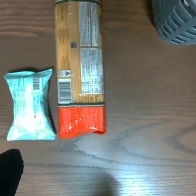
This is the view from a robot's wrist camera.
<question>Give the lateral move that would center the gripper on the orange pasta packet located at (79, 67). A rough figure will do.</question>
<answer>2 inches to the left.</answer>
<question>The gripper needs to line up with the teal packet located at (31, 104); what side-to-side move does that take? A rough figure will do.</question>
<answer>5 inches to the left.</answer>
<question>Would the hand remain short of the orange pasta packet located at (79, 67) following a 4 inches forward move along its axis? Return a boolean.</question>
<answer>True</answer>
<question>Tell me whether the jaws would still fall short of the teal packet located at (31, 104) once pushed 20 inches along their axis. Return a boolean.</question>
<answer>False</answer>
